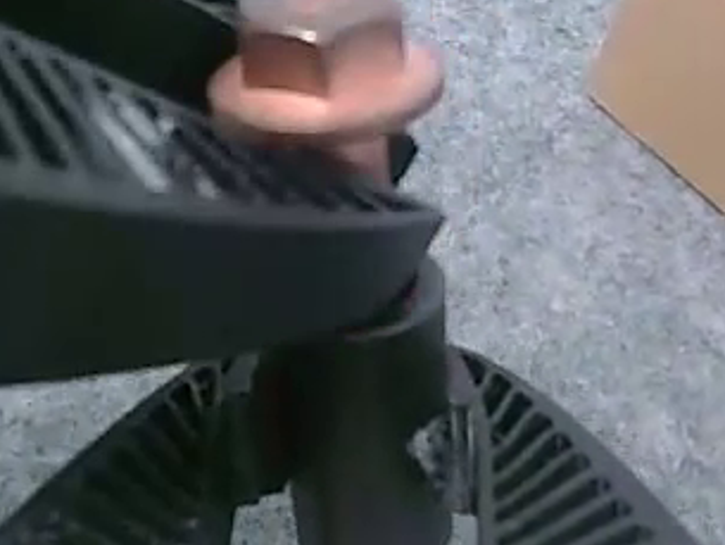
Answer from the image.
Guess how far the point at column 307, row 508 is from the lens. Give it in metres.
0.120 m
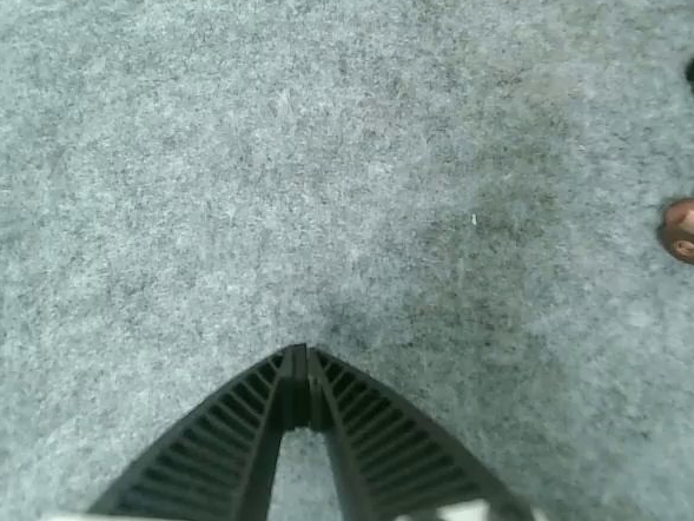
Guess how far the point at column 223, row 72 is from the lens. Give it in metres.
0.182 m
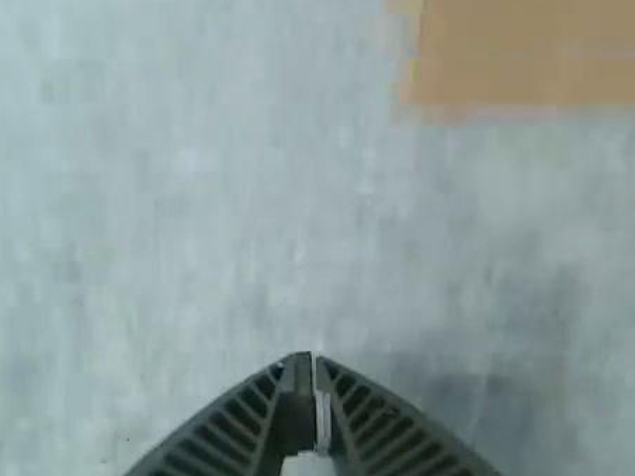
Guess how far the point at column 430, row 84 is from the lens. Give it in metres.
0.237 m
